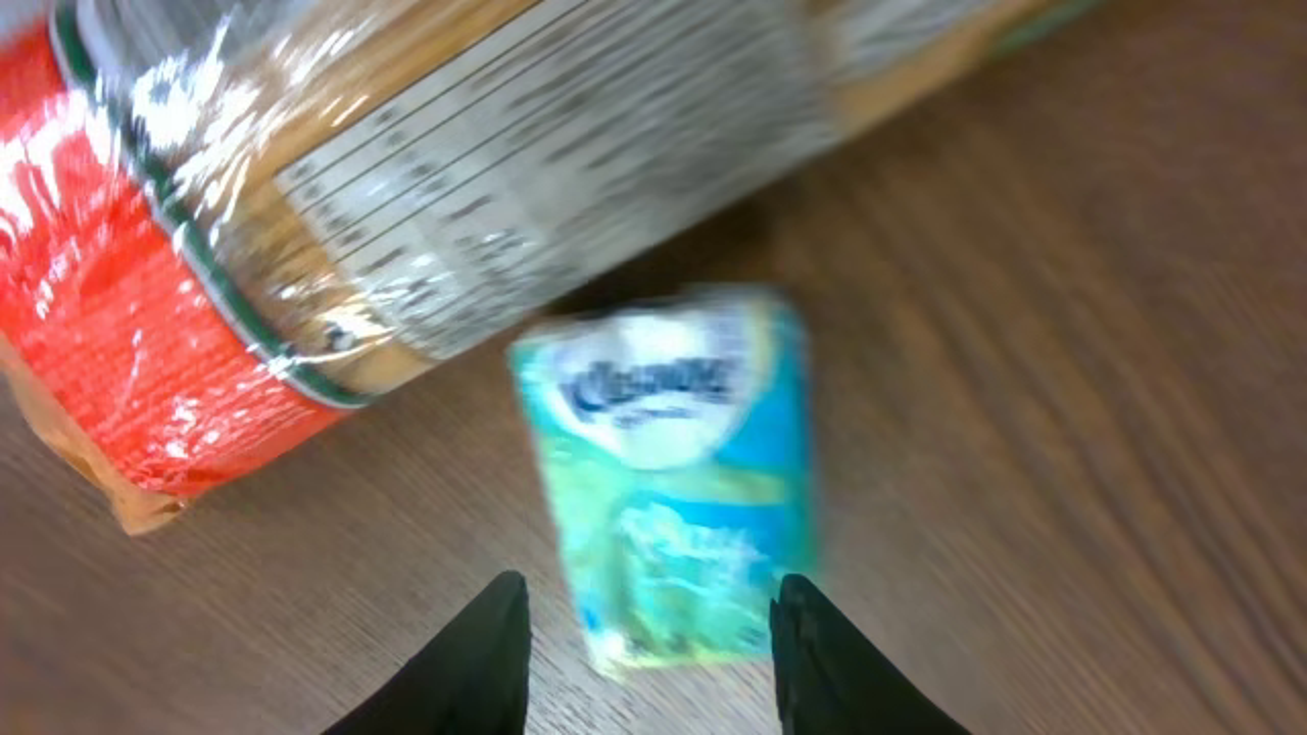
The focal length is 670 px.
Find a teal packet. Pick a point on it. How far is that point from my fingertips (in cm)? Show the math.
Where the fingertips would meet: pixel (646, 608), depth ≈ 9.5 cm
Teal packet: pixel (664, 399), depth ≈ 11.7 cm
Ahead = object depth − fingertip depth = 11.7 − 9.5 = 2.2 cm
Right of the fingertips ≈ 0.3 cm
Down from the fingertips ≈ -2.9 cm
Distance = √(ahead² + right² + down²) = √(2.2² + 0.3² + (-2.9)²) = 3.7 cm
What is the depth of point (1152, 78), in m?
0.13
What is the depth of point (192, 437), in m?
0.12
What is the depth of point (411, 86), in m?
0.10
